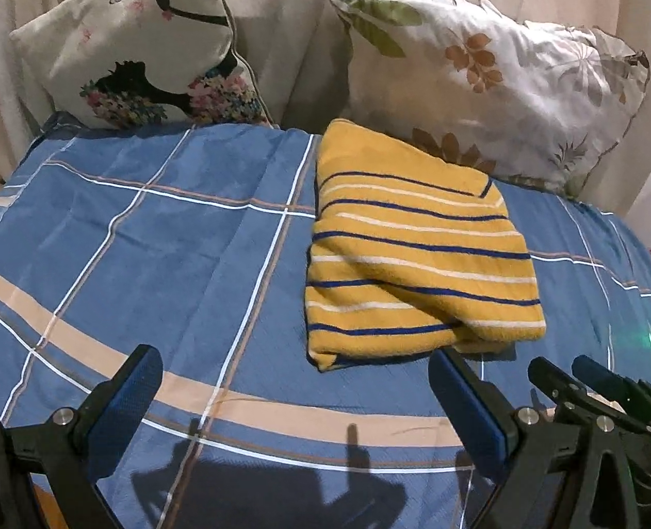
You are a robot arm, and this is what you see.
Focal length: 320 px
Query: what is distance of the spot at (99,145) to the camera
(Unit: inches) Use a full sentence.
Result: The spot at (99,145) lies at roughly 14.4 inches from the camera.
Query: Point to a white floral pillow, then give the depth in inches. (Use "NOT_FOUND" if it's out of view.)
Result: (493,77), 11.7 inches
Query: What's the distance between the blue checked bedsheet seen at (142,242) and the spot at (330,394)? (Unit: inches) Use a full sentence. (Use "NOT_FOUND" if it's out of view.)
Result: Measured in 3D, the distance from the blue checked bedsheet seen at (142,242) to the spot at (330,394) is 9.0 inches.
